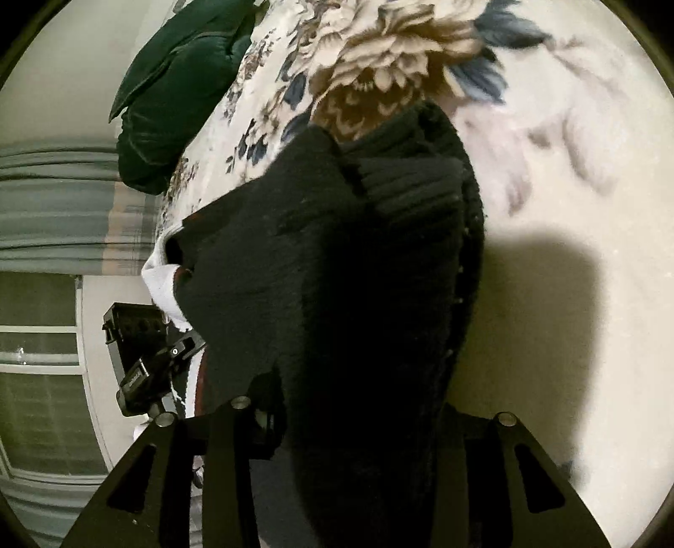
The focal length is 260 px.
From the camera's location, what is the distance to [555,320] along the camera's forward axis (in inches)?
2.67

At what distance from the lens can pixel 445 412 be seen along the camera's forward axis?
73mm

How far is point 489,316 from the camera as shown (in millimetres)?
89

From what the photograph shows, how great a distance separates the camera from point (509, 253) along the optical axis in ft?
0.274

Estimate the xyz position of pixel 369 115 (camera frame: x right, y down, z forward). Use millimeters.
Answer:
(22, -110, 138)

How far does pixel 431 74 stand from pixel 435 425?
169 mm

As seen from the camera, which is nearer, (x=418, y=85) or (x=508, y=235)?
(x=508, y=235)

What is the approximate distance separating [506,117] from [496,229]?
55 mm

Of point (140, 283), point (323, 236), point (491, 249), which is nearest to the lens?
point (323, 236)

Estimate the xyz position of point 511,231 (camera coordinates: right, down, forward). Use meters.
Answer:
(0.070, -0.022, 0.083)

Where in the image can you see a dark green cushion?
(177, 89)

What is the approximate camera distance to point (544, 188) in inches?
2.76

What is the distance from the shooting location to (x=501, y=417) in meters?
0.065

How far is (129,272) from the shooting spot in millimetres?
1133

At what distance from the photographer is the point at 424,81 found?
107 millimetres

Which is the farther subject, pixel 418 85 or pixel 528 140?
pixel 418 85

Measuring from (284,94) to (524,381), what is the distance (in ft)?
1.045
